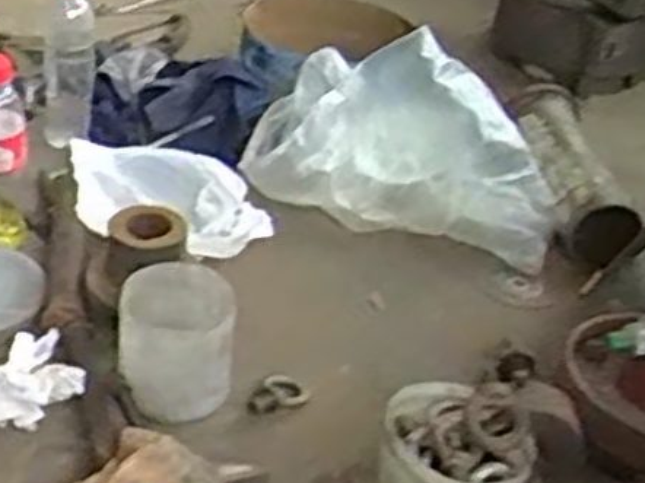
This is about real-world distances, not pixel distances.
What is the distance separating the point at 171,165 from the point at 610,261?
0.494 metres

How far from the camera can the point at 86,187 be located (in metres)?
1.212

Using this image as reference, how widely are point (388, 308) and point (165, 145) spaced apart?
1.007 feet

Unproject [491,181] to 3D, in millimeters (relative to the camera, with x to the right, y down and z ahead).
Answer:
(191, -68, 1257)

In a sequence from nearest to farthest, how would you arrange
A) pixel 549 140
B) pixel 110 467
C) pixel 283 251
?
pixel 110 467, pixel 283 251, pixel 549 140

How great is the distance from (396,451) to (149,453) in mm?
192

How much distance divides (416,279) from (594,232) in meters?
0.214

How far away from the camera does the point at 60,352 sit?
98.1 cm

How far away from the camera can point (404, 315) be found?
3.686 ft

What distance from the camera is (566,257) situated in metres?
1.246

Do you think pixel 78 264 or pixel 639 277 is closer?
pixel 78 264

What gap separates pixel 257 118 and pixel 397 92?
0.177 m

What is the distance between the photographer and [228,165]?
118.6 centimetres

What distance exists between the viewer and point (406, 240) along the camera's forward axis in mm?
1249

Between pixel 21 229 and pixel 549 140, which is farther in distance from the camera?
pixel 549 140

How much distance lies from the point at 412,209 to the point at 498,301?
0.481 feet

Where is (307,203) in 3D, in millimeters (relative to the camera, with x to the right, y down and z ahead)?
(-17, -43, 1226)

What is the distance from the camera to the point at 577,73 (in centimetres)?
170.8

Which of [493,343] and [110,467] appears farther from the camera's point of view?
[493,343]

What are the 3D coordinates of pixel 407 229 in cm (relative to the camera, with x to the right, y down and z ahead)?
(9.7, -1.4, 125.7)

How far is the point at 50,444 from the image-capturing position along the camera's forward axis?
0.910 m

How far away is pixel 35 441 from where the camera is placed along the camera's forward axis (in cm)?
91.5

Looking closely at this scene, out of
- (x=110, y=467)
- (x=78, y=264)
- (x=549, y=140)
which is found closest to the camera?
(x=110, y=467)
